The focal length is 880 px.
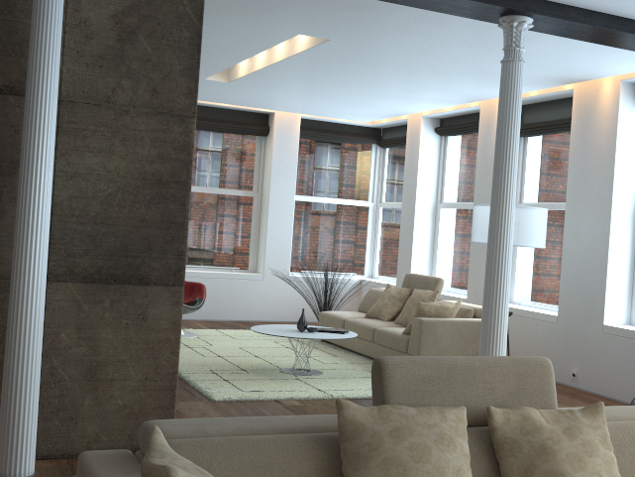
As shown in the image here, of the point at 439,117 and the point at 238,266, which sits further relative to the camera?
the point at 238,266

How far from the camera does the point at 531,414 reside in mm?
3279

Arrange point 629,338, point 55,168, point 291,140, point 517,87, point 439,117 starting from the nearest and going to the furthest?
point 55,168 < point 517,87 < point 629,338 < point 439,117 < point 291,140

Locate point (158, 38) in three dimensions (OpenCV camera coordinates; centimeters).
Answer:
(-92, -116, 517)

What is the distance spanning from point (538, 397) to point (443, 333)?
5192 mm

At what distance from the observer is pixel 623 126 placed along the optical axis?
8.21m

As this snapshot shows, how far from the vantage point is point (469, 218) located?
11142 mm

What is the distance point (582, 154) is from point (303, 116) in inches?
202

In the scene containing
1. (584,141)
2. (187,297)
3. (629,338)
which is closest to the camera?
(629,338)

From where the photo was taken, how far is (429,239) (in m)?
11.9

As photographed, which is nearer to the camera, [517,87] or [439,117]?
[517,87]

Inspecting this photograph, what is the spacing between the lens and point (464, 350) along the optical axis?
8691 mm

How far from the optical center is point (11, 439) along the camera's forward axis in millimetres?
4654

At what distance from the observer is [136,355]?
5187 millimetres

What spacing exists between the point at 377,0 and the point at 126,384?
304cm

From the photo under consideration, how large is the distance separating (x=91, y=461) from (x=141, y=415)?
233 centimetres

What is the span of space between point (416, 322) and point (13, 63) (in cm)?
487

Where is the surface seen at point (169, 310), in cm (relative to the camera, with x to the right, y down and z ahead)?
(-87, 43, 525)

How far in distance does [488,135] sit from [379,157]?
3.55 meters

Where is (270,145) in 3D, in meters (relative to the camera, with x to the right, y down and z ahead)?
(-0.66, -1.34, 12.68)

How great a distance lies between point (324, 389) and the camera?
24.9ft

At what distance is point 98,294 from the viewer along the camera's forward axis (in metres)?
5.09

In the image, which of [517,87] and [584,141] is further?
[584,141]
